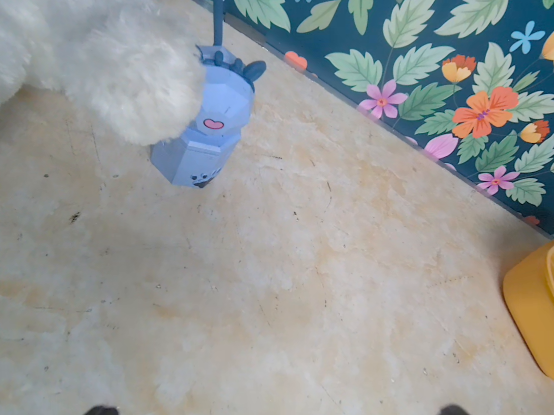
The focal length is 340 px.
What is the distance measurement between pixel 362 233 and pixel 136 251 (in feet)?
0.75

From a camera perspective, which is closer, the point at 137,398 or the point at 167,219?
the point at 137,398

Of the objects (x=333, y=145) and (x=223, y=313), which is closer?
(x=223, y=313)

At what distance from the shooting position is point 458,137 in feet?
1.66

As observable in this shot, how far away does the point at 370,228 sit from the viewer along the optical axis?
37.1 centimetres

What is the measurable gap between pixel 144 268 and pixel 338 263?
179 millimetres

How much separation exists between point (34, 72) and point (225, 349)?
21.9 cm

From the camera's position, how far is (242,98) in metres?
0.23

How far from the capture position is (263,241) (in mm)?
297

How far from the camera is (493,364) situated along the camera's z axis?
37.0cm

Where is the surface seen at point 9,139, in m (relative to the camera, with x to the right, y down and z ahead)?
(-0.183, -0.043, 0.237)

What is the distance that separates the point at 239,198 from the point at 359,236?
5.44 inches

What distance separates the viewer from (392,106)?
1.580ft

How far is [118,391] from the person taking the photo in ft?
0.66

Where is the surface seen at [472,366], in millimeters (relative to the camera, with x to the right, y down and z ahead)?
(214, 164, 353)

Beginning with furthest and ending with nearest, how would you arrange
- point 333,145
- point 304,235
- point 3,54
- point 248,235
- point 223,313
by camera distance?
point 333,145
point 304,235
point 248,235
point 223,313
point 3,54

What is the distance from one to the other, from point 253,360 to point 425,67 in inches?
15.25

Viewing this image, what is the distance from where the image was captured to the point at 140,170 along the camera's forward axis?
0.892 ft

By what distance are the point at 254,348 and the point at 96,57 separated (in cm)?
20.0

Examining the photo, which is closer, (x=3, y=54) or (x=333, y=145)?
(x=3, y=54)

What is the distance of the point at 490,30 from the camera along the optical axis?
391mm

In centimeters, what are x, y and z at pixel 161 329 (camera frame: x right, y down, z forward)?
(-8.0, 7.9, 22.7)

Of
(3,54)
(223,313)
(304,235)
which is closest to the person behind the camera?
(3,54)
